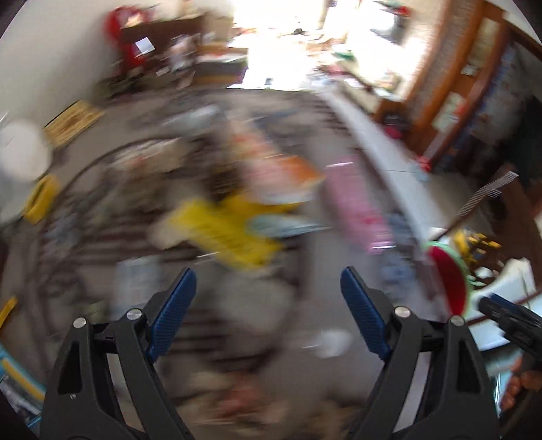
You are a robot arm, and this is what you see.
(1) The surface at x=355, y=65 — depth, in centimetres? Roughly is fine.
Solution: 256 centimetres
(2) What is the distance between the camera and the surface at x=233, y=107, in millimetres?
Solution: 442 millimetres
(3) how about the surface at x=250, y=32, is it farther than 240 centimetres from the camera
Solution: Yes
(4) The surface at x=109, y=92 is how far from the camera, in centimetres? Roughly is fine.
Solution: 50 centimetres
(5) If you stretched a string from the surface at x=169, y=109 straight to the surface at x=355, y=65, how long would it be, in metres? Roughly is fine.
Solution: 3.46 metres
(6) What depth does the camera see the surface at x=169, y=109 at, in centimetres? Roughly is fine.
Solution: 41 centimetres
